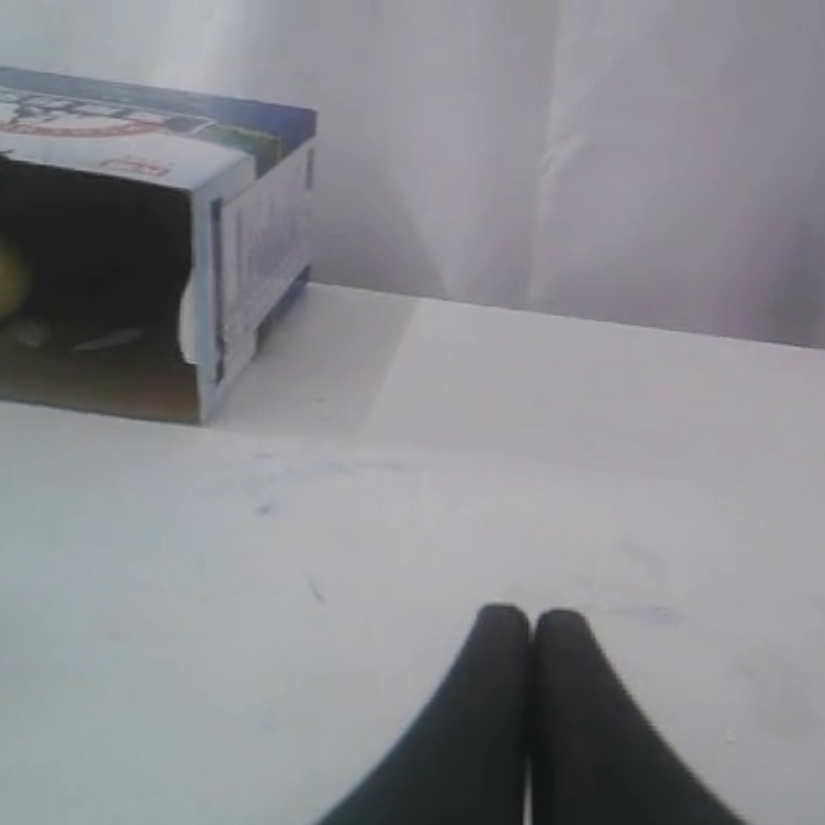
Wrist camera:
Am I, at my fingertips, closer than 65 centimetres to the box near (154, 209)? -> Yes
